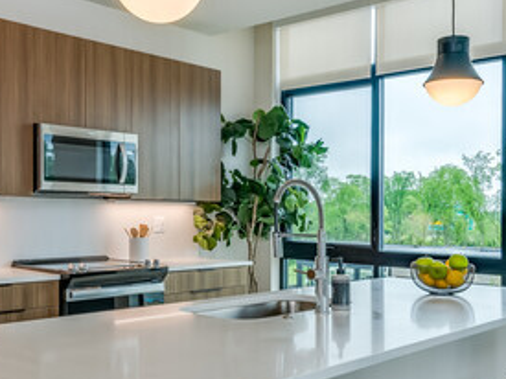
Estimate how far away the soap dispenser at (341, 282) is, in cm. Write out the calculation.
Edge pixels: (341, 256), (340, 308)
Actual size ≈ 19.3 cm
Size in the image = sqrt((341 - 340)^2 + (308 - 256)^2) = 52 px
Focal length ≈ 650 px
Distance = focal length * actual size / size in the image = 650 * 19.3 / 52 = 241.2 cm
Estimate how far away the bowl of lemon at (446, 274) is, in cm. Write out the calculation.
Edge pixels: (411, 278), (475, 272)
Actual size ≈ 27.7 cm
Size in the image = sqrt((475 - 411)^2 + (278 - 272)^2) = 64 px
Distance = focal length * actual size / size in the image = 650 * 27.7 / 64 = 281.3 cm
